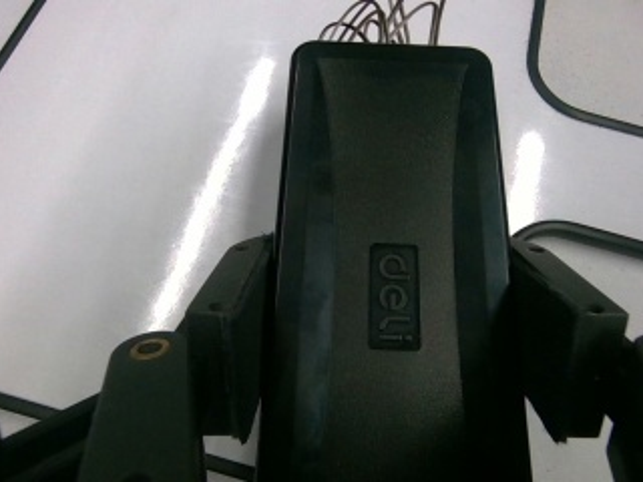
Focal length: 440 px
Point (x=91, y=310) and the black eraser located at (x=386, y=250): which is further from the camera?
Point (x=91, y=310).
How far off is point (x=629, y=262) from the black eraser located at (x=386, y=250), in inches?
3.4 in.
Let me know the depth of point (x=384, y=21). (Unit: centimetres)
14.4 cm.
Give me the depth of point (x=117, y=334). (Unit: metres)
0.115 m.
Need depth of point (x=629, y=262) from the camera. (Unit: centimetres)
11.9 cm.
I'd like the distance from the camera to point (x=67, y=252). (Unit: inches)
4.8 in.
